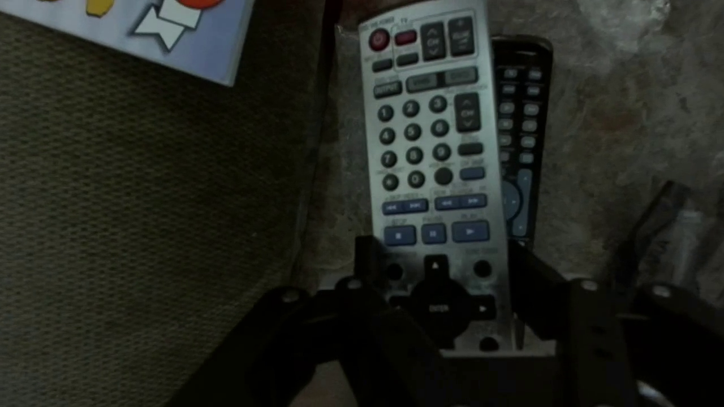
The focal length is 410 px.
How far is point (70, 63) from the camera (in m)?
0.15
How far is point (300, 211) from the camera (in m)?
0.27
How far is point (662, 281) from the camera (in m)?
0.24
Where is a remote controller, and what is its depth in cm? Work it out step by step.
Pixel: (428, 78)
Edges: (370, 184), (501, 174)
Size in the image = √((501 − 370)² + (184 − 174)²) = 131 px
Real size ≈ 4.9 cm
Distance = focal length × real size ÷ size in the image = 410 × 4.9 ÷ 131 = 15.3 cm
